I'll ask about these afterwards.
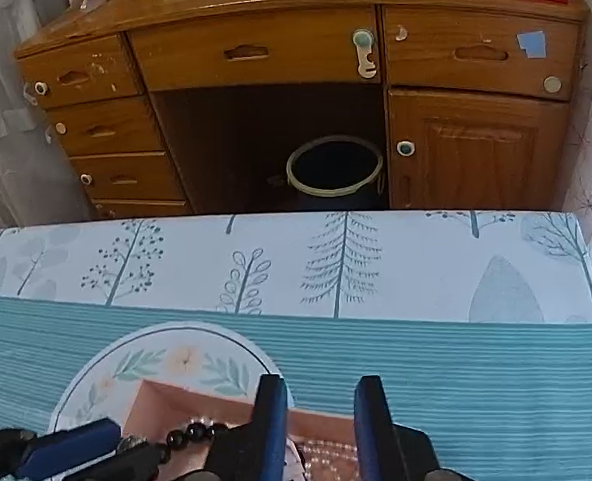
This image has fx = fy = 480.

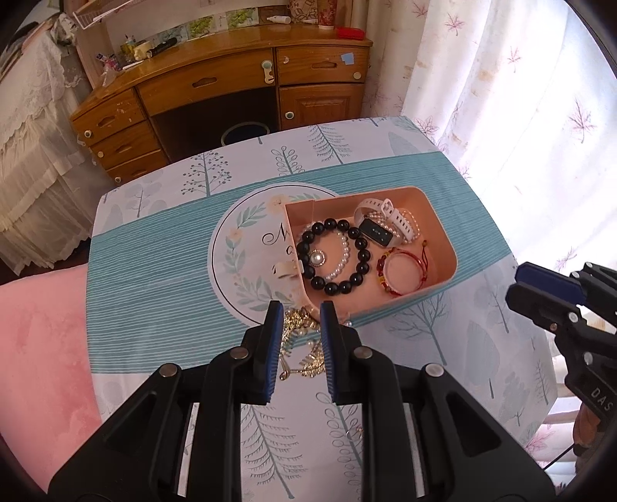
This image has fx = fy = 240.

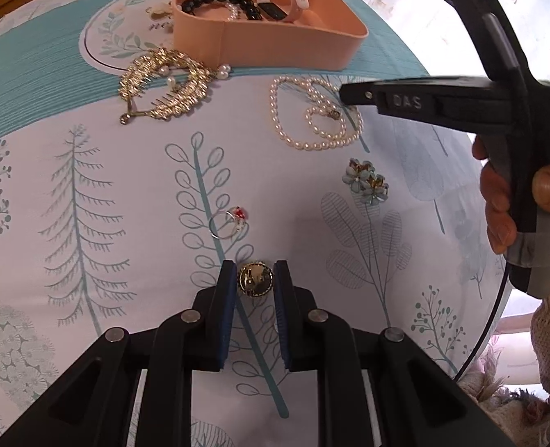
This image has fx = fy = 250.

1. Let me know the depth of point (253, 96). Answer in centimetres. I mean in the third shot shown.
17 cm
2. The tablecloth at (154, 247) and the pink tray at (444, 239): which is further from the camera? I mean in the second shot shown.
the tablecloth
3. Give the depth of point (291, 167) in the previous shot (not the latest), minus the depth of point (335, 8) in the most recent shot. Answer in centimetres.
15 cm
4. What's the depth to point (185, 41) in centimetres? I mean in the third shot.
14 cm
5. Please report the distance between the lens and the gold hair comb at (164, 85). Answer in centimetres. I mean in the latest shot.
16 cm
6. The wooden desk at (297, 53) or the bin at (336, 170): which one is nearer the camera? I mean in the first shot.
the wooden desk
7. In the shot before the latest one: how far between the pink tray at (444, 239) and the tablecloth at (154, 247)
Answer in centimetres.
38 cm
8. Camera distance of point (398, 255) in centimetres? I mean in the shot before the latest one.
27 cm
